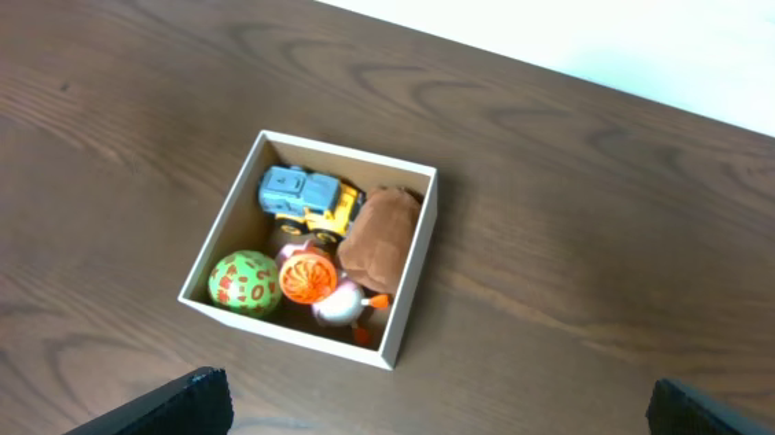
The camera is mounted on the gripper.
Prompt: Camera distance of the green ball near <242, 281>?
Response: About 392mm

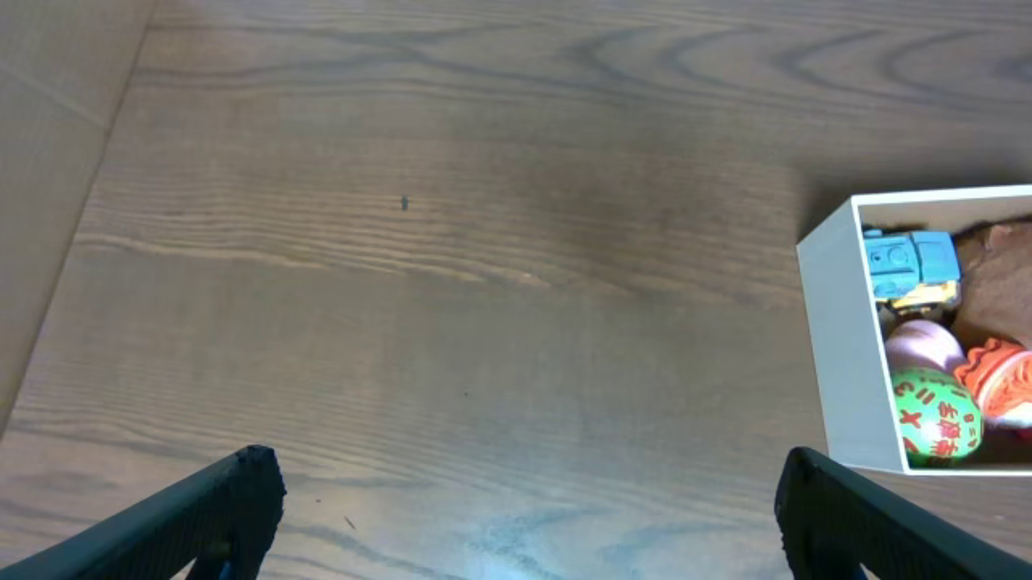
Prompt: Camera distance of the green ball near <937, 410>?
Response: About 326mm

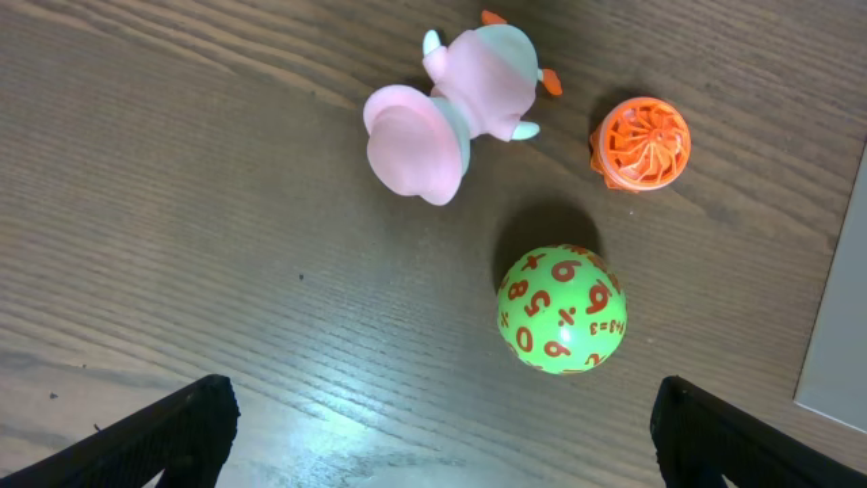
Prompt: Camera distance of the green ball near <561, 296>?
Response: About 202mm

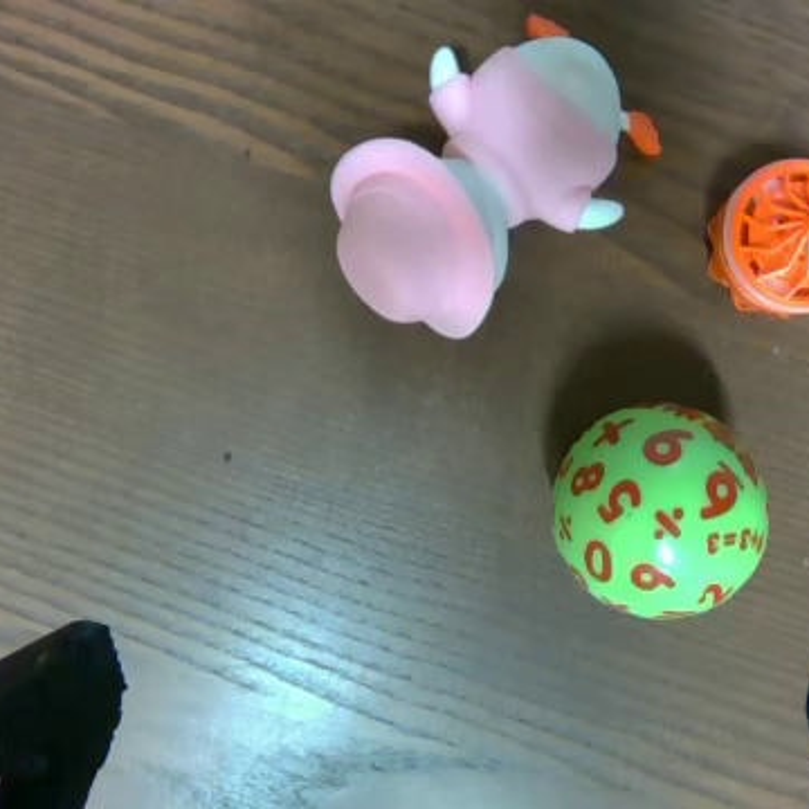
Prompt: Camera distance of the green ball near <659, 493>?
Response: About 202mm

